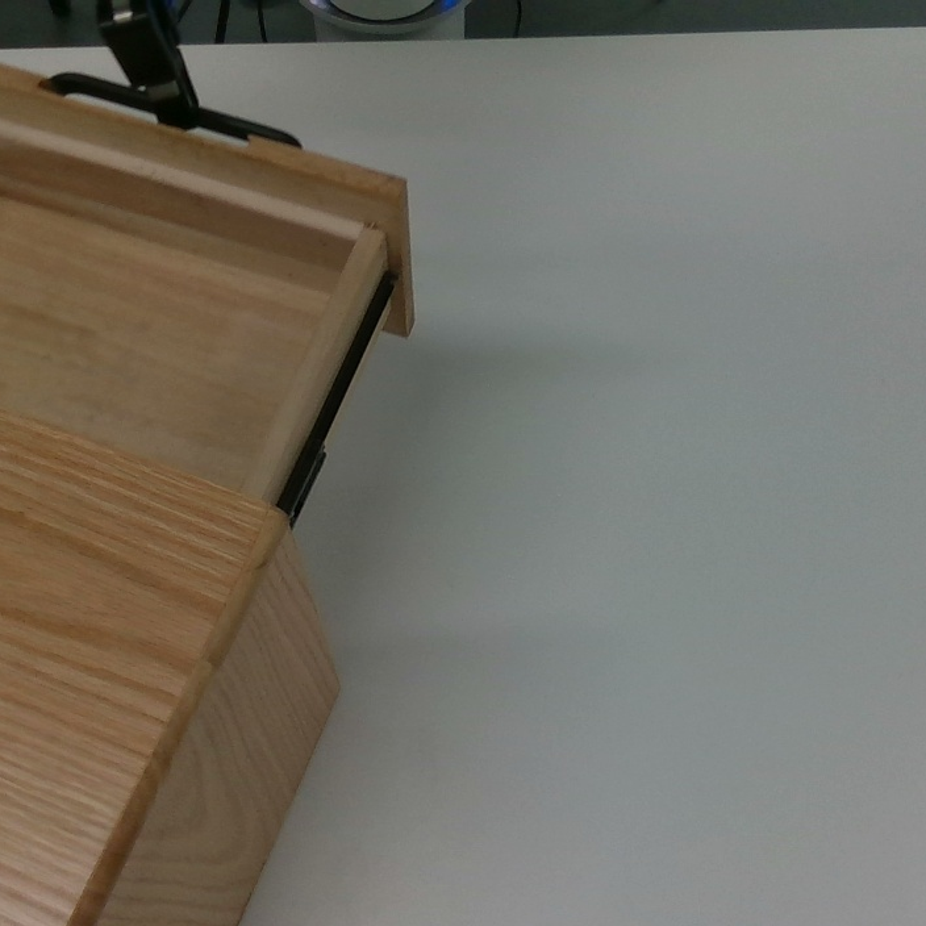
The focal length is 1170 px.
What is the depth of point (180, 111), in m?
0.69
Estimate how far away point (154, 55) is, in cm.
63.3
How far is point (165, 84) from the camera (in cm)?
67.4
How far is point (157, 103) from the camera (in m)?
0.68
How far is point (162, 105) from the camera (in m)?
0.68
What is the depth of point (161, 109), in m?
0.68
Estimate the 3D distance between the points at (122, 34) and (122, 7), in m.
0.01
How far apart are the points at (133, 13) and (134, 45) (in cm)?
2.4
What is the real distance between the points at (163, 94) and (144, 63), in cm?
3.2
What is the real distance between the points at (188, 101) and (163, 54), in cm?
5.9
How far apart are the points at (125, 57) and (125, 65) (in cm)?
0.7
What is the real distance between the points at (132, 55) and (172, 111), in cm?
6.2
